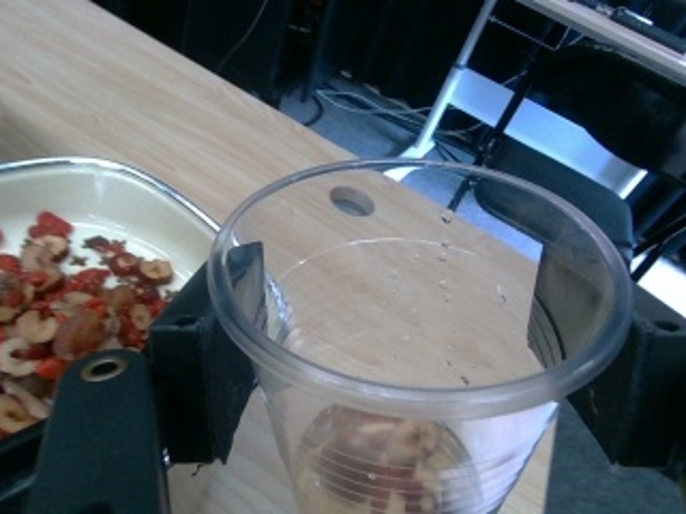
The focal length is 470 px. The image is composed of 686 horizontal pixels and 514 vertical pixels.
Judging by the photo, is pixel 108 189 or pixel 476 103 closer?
pixel 108 189

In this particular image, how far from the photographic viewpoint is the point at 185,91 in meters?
0.537

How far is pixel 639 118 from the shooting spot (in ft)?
2.738

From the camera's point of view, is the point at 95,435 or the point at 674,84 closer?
the point at 95,435

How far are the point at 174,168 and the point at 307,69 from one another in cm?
165.5

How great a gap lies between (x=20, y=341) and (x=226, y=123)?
0.408 m

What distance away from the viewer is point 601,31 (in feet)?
4.030

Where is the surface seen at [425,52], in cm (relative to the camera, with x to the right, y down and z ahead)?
(35.9, -88.9, 200.9)

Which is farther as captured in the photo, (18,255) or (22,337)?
(18,255)

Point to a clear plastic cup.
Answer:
(425, 354)

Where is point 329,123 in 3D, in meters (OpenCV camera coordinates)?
(-0.056, -0.554, 1.926)

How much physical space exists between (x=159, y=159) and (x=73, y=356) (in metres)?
0.321

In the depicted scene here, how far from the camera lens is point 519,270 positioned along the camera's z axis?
10.8cm

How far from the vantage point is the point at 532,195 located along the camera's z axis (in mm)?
97

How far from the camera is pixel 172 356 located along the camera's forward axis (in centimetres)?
7.1

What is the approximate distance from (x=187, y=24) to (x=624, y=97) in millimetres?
1278

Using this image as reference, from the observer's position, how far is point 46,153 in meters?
0.391

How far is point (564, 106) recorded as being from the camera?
35.17 inches
